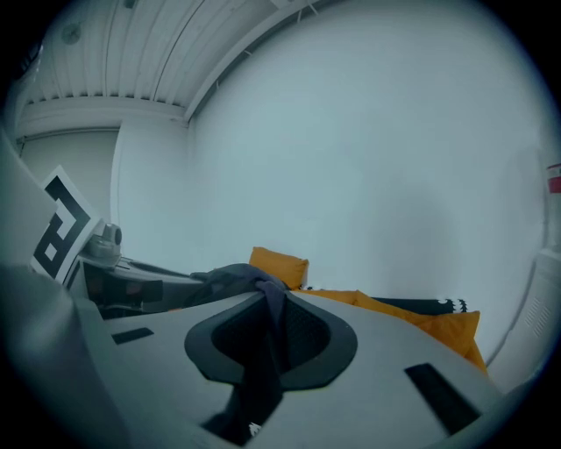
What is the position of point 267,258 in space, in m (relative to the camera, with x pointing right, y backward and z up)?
(-0.061, -0.713, -0.180)

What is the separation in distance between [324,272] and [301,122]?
0.788 meters

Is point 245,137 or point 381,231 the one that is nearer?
point 381,231

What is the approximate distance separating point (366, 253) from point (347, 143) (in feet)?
1.569

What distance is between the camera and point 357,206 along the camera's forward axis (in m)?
0.494

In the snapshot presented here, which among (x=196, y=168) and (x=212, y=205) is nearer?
(x=212, y=205)

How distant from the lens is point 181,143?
4.833ft

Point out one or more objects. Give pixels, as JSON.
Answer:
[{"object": "backpack", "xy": [236, 279]}]

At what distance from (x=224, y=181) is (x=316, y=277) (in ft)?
3.251

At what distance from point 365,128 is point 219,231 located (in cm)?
124.6

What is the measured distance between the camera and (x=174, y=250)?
1404mm

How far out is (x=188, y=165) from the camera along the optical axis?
60.61 inches

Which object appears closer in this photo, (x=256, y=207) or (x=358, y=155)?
(x=358, y=155)

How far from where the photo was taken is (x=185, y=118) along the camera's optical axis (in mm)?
1447

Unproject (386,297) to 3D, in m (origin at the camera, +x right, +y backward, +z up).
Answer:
(0.454, -0.429, -0.306)

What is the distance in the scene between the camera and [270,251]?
75.1 centimetres

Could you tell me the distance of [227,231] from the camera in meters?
1.065

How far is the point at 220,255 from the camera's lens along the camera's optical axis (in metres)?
1.178
